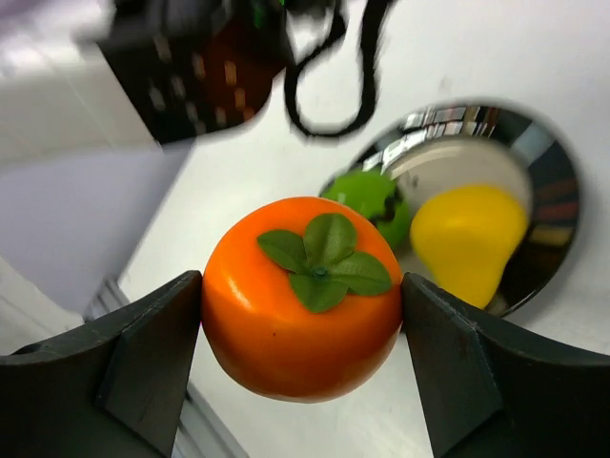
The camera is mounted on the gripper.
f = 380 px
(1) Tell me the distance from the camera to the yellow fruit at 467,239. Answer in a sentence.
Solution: The camera sees the yellow fruit at 467,239 at a depth of 25.5 cm.
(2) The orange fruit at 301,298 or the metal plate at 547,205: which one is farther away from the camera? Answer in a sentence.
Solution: Out of the orange fruit at 301,298 and the metal plate at 547,205, the one further from the camera is the metal plate.
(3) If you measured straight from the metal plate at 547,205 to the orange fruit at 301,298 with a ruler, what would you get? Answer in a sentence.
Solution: From the metal plate at 547,205 to the orange fruit at 301,298 it is 23.1 cm.
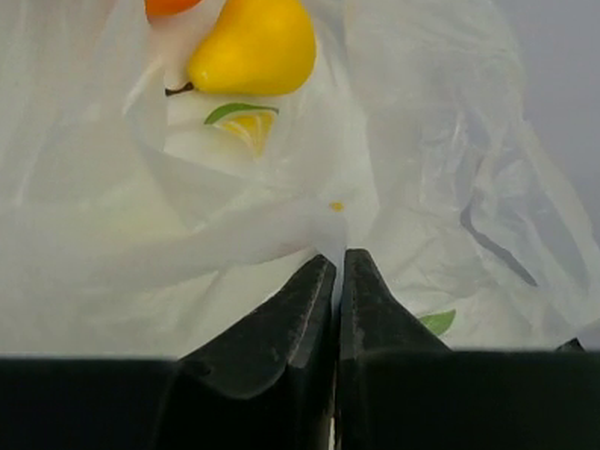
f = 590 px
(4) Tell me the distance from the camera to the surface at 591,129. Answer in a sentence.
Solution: The camera sees the surface at 591,129 at a depth of 47.3 cm.
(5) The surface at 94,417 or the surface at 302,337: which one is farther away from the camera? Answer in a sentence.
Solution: Out of the surface at 94,417 and the surface at 302,337, the one further from the camera is the surface at 302,337.
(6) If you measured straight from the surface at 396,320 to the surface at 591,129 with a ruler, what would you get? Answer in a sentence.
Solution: From the surface at 396,320 to the surface at 591,129 it is 45.3 cm.
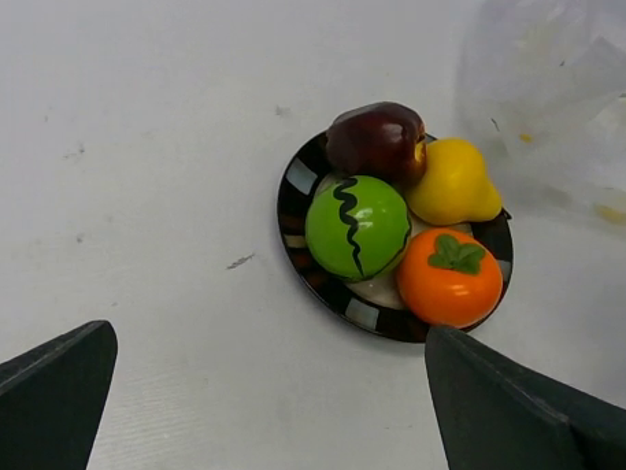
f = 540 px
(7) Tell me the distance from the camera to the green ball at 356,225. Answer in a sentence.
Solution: The camera sees the green ball at 356,225 at a depth of 38.9 cm.
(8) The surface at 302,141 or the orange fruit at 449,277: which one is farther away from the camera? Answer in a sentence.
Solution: Out of the surface at 302,141 and the orange fruit at 449,277, the one further from the camera is the surface at 302,141.
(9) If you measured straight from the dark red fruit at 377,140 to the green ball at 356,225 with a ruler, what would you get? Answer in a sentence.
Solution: From the dark red fruit at 377,140 to the green ball at 356,225 it is 8.3 cm.
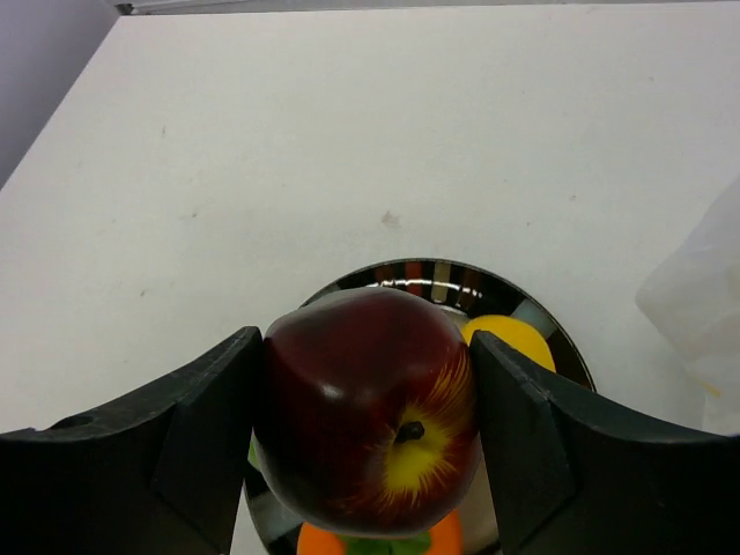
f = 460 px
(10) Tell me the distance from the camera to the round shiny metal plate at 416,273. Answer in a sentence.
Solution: The camera sees the round shiny metal plate at 416,273 at a depth of 32.0 cm.
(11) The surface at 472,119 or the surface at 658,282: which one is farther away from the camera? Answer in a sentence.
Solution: Out of the surface at 472,119 and the surface at 658,282, the one further from the camera is the surface at 472,119.
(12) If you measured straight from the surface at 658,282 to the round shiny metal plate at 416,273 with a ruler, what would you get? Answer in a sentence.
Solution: From the surface at 658,282 to the round shiny metal plate at 416,273 it is 15.7 cm.
